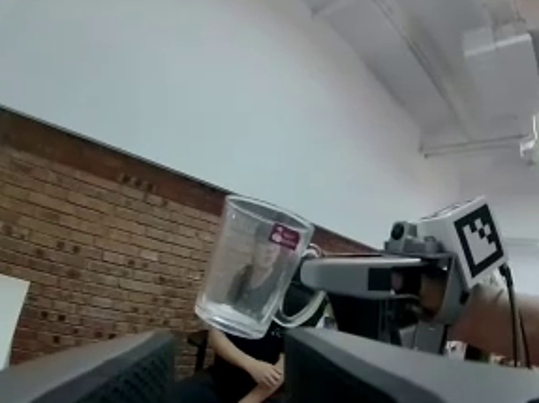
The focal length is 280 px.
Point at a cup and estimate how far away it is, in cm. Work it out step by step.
Position in the image: (252, 268)
Endpoints: (234, 334), (272, 204)
Apparent size = sqrt((272 - 234)^2 + (334 - 204)^2) = 135 px
Actual size: about 10.4 cm
Distance = focal length * actual size / apparent size = 280 * 10.4 / 135 = 21.6 cm
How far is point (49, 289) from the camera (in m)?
1.144
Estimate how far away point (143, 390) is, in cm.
8.6
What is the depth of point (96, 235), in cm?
126.5
